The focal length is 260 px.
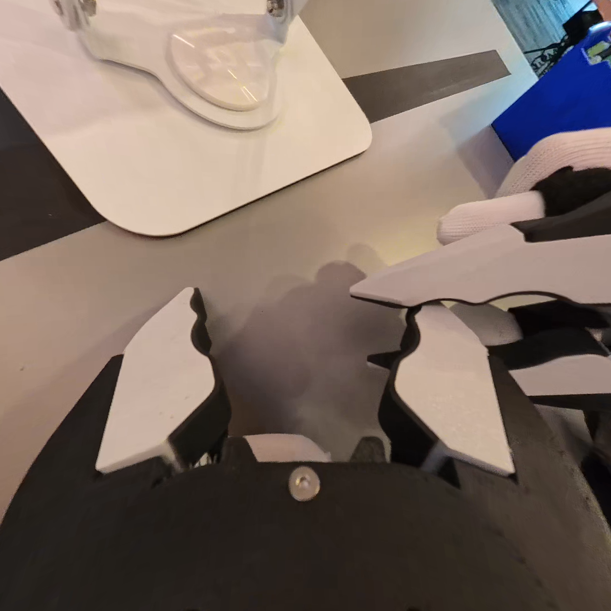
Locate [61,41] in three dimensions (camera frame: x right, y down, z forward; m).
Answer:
(-0.129, -0.140, 0.136)

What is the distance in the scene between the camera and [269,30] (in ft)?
0.654

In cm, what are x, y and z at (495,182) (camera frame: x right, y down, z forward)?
(23.8, -15.4, 32.0)

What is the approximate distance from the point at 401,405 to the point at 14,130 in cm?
20.5

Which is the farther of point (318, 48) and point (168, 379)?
point (318, 48)

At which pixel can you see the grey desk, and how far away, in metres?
[99,314], 0.120 metres

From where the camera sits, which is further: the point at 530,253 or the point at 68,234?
the point at 68,234

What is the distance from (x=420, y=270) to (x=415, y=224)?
6.22 inches

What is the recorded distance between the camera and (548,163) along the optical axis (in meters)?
0.106

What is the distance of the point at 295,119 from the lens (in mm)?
196

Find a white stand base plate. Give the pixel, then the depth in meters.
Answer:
(165, 149), 0.147 meters

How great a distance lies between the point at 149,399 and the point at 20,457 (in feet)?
0.268

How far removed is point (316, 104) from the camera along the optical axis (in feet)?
0.686

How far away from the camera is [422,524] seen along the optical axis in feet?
0.144

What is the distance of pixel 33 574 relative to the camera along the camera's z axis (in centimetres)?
4.2

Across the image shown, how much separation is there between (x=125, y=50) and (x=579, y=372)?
0.278 m

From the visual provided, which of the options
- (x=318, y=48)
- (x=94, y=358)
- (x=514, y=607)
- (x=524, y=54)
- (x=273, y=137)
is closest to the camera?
(x=514, y=607)

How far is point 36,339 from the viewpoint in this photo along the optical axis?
0.109 metres

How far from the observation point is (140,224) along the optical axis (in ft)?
0.436
